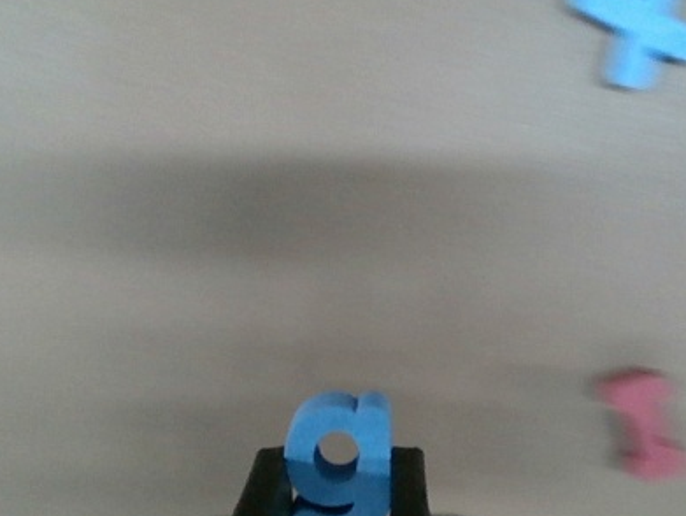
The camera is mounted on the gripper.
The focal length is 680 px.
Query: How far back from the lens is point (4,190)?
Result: ~22.0 cm
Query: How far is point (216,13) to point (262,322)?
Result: ~9.4 cm
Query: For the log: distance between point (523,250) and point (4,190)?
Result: ~16.3 cm
